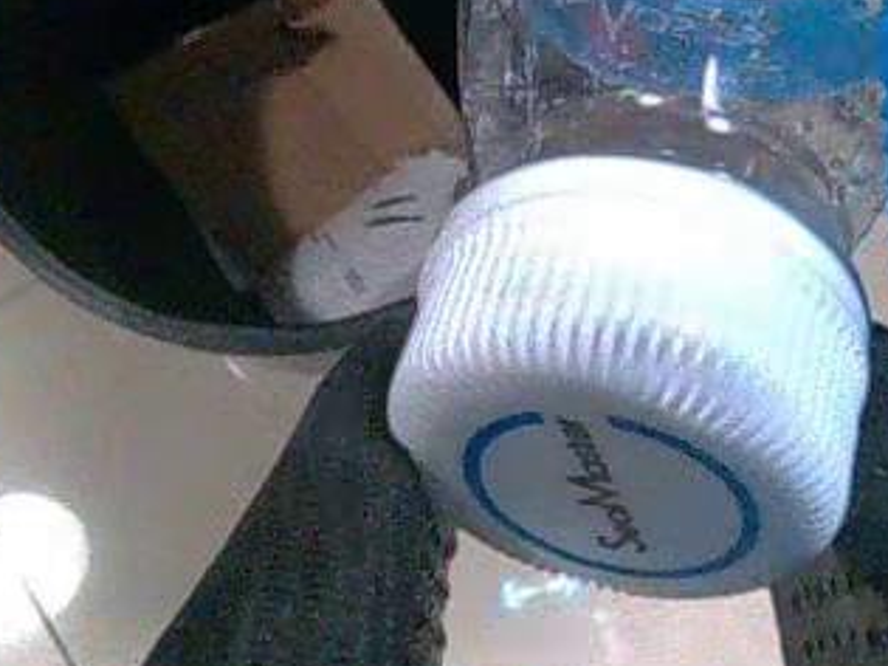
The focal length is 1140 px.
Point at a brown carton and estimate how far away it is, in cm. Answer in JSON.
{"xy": [291, 131], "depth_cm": 61.3}
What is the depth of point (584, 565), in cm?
8.4
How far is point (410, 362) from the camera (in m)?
0.072
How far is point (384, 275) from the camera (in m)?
0.528
